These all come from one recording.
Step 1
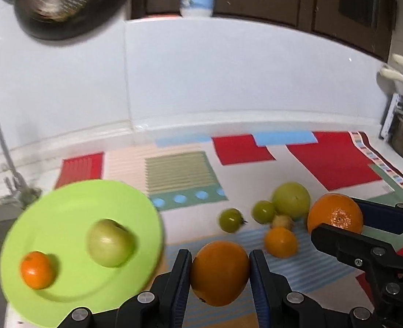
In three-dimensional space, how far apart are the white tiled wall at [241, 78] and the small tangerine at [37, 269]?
0.440 meters

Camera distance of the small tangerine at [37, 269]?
0.165 meters

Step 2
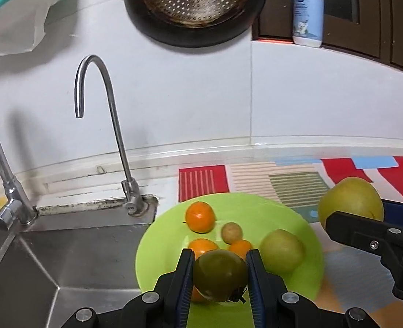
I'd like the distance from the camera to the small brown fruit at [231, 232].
0.258 meters

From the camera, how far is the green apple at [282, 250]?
0.204 meters

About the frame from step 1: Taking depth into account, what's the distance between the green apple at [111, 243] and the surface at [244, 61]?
0.377 meters

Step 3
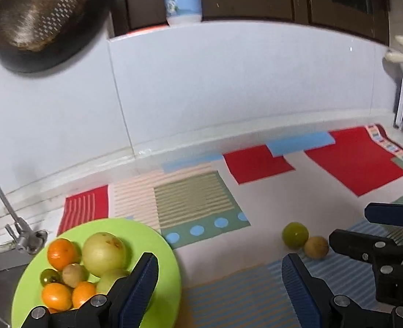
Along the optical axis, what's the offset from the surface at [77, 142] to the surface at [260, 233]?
-0.099 meters

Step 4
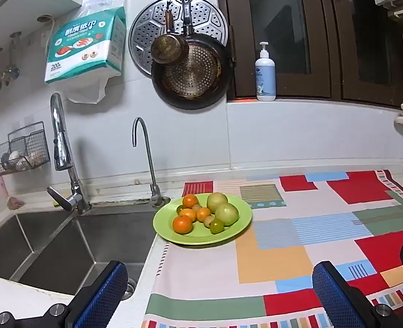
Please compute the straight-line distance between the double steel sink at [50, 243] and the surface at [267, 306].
0.583 meters

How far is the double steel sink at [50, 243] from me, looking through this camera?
0.508 meters

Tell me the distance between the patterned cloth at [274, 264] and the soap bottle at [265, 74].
0.525 meters

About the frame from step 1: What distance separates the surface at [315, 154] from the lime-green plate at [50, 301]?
0.497 meters

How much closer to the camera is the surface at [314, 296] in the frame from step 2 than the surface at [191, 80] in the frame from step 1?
0.223 meters

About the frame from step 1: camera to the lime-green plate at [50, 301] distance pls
0.157 meters

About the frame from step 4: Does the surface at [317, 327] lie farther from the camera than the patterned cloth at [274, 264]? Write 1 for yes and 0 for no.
0

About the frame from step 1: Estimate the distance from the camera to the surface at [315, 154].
0.423 meters

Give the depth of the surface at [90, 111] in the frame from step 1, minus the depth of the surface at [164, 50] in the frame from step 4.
-0.138 meters

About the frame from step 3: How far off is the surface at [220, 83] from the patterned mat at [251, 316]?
0.341 meters

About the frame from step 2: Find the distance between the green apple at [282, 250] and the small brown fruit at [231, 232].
0.071 meters

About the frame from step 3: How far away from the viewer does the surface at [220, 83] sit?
0.367 meters

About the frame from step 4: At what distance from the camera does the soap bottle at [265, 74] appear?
0.616 meters

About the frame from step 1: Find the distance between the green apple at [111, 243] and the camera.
0.191 meters

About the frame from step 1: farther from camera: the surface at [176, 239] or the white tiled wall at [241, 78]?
the white tiled wall at [241, 78]

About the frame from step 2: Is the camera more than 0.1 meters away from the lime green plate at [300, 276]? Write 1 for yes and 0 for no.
1

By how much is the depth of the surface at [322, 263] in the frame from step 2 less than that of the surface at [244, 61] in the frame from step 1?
0.191 meters

